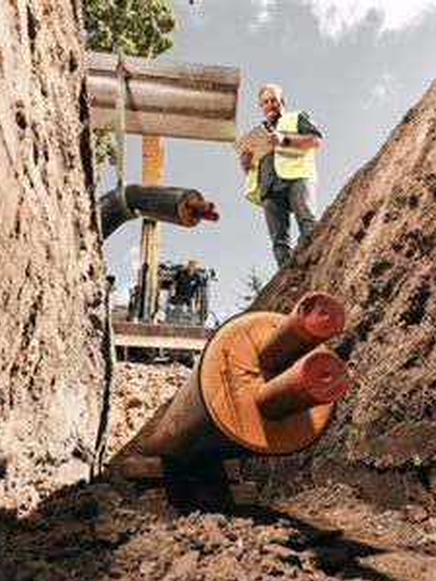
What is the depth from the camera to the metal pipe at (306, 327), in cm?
157.6
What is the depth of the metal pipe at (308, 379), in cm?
148.9
